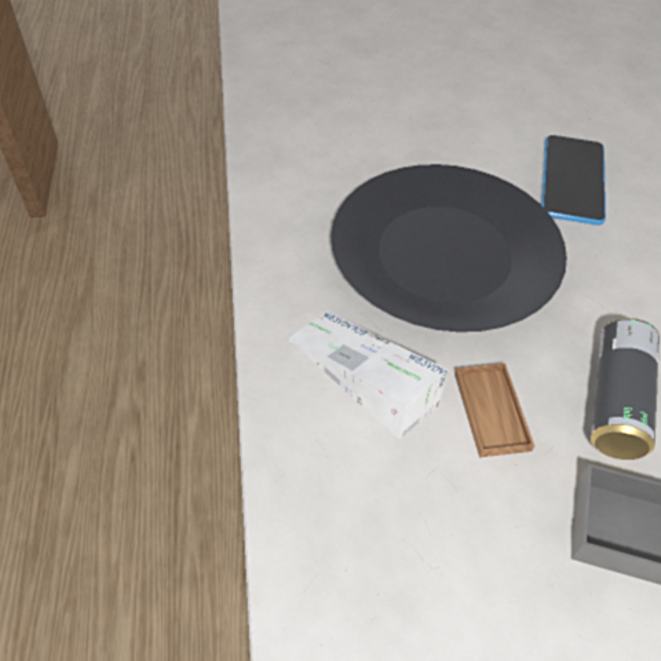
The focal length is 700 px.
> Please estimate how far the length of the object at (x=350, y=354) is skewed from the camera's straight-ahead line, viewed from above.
45 degrees
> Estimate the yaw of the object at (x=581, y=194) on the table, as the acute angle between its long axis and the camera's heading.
11 degrees
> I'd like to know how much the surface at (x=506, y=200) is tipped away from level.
23 degrees
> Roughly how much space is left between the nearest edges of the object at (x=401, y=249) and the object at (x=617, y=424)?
2.3 inches
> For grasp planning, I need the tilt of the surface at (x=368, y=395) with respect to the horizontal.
90 degrees
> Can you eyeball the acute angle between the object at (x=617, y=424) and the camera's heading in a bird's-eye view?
16 degrees
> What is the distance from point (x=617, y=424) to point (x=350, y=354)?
9.7 inches
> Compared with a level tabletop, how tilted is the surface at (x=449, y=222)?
0 degrees
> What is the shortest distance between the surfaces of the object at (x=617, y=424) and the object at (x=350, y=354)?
5.4 inches
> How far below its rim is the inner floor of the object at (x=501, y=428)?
0.3 inches
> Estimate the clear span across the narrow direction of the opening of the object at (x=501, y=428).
1.8 inches
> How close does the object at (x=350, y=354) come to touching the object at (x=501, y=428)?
1.0 inches
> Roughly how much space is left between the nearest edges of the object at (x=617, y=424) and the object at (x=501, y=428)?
2.0 inches
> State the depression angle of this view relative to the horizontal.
52 degrees
